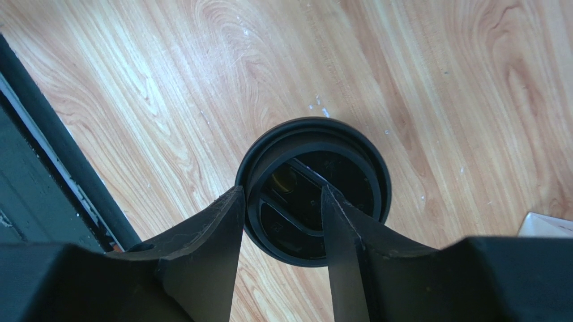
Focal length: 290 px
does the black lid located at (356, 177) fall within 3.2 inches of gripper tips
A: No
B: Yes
B: Yes
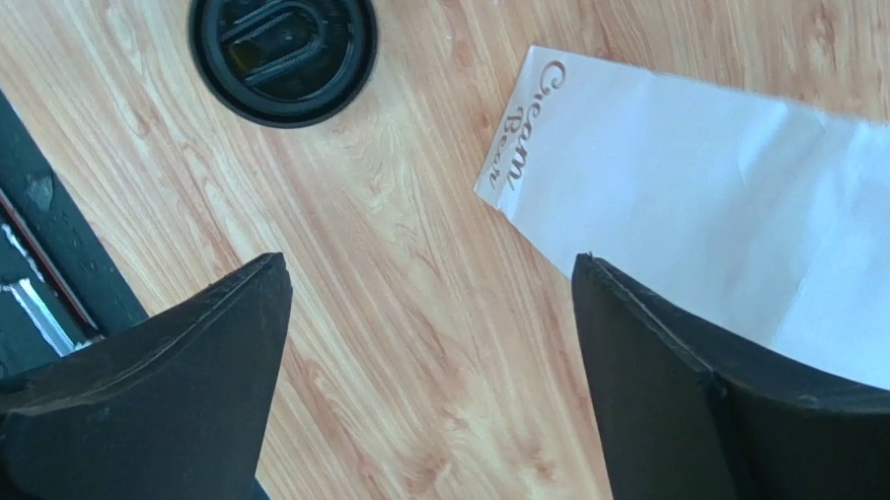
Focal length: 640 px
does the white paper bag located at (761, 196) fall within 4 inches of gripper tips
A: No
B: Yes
A: No
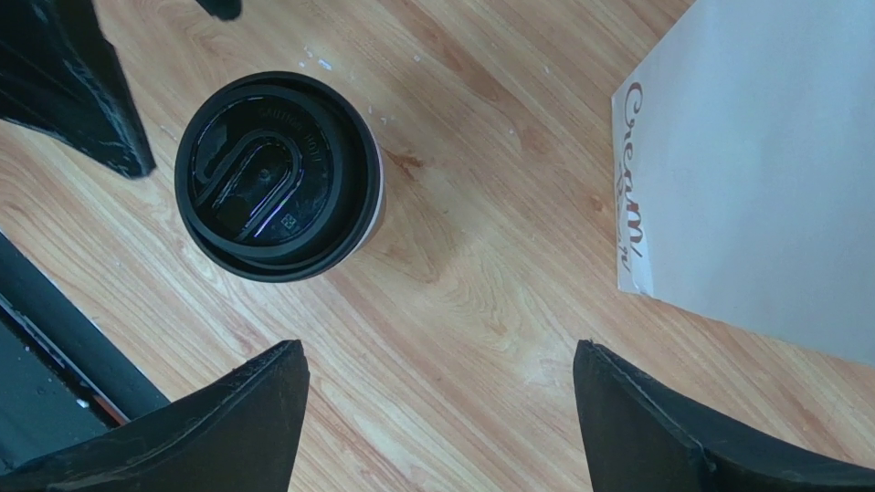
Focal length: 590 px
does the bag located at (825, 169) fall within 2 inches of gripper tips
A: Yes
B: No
B: No
